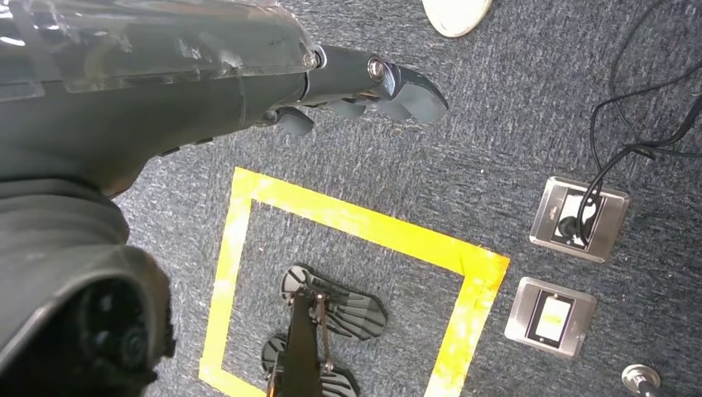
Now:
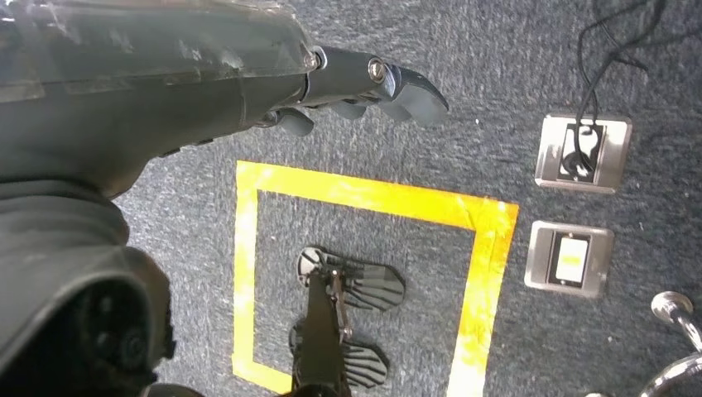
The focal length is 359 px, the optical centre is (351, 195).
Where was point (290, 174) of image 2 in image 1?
[287, 190]
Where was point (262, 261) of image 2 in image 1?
[246, 271]
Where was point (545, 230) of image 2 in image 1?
[532, 287]
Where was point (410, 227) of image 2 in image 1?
[400, 261]
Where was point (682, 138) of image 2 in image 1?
[673, 222]
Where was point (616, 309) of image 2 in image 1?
[588, 373]
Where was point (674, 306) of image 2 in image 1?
[643, 379]
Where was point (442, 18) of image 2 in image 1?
[463, 65]
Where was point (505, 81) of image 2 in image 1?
[515, 137]
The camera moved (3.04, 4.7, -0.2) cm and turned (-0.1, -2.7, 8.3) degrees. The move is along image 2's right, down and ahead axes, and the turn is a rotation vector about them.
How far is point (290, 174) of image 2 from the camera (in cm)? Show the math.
In image 1: (287, 190)
Lens distortion: small
With the camera's turn undone = (287, 190) rotated by (0.1, 2.7, -8.3) degrees = (304, 197)
Shift in y = 197 - 174 = 23 px
Pixels from centre = 197 - 195 = 2 px
Depth = (focal length * move down - pixels from centre * move ahead) / shift = (359 * 4.7 - 2 * (-0.2)) / 23 = (1687.3 - (-0.4)) / 23 = 1687.7 / 23 = 73.4 cm
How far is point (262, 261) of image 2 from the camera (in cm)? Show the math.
In image 1: (246, 271)
Lens distortion: small
With the camera's turn undone = (246, 271) rotated by (0.1, 2.7, -8.3) degrees = (276, 282)
Shift in y = 282 - 261 = 21 px
Pixels from centre = 282 - 195 = 87 px
Depth = (focal length * move down - pixels from centre * move ahead) / shift = (359 * 4.7 - 87 * (-0.2)) / 21 = (1687.3 - (-17.4)) / 21 = 1704.7 / 21 = 81.2 cm
